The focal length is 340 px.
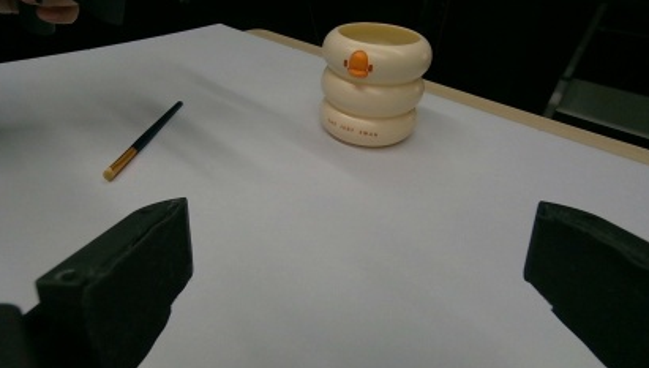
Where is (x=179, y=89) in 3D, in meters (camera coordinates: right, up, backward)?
(-0.186, 0.122, -0.438)

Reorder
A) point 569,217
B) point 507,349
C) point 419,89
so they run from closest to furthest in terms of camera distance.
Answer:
1. point 569,217
2. point 507,349
3. point 419,89

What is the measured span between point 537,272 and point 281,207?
0.681 feet

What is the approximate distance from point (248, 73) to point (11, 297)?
0.374 meters

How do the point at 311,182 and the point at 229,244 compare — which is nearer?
the point at 229,244

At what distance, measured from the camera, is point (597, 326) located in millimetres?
68

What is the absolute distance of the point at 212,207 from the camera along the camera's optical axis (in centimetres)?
26.8

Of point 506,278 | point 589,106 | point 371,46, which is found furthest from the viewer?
point 589,106

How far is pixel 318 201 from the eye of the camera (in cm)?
27.8

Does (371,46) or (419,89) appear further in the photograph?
(419,89)

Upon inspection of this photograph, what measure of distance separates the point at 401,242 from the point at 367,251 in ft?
0.091

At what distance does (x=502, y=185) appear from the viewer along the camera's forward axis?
0.998 ft

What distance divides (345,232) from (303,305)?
6.6 centimetres

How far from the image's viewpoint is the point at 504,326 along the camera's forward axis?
19.8 cm

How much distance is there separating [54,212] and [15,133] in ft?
0.499

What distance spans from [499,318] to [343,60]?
0.228 m

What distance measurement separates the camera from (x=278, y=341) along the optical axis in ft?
0.612

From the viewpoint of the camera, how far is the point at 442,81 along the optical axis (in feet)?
6.038

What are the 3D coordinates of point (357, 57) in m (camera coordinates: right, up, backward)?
(0.028, 0.107, -0.289)

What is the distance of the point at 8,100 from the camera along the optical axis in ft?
1.292

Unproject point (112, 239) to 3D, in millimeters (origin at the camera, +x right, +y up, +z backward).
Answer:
(-40, -10, -65)

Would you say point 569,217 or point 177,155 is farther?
point 177,155

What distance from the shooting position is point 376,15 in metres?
1.438
